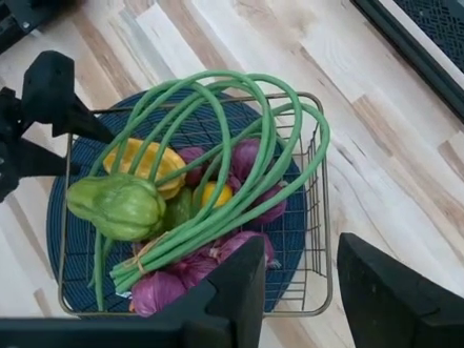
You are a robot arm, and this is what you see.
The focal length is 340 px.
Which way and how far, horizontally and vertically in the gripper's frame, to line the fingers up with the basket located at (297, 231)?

right by 27 mm, down by 151 mm

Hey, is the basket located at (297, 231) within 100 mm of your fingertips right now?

no

